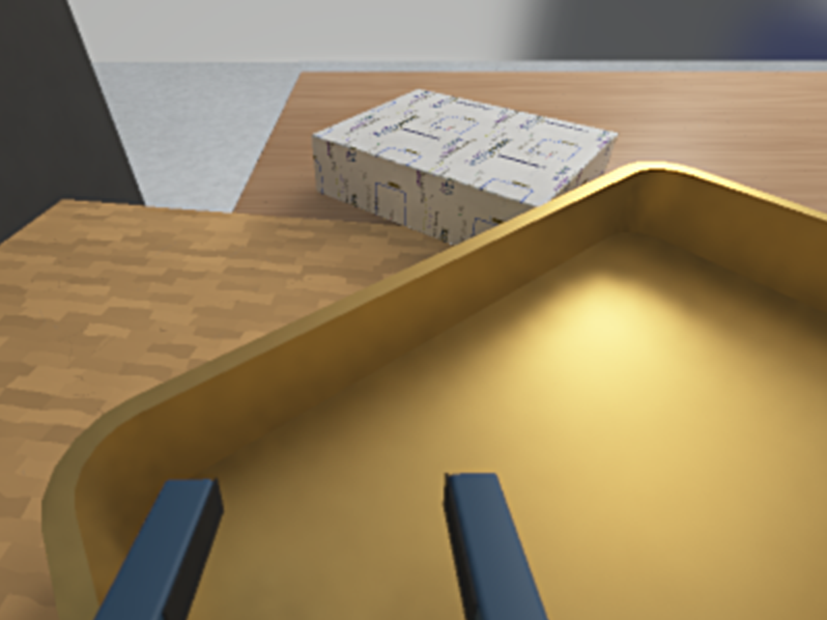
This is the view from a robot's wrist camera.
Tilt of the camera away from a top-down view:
48 deg
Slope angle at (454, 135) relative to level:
0 deg
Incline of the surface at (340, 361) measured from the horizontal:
90 deg
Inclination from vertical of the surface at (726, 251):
0 deg
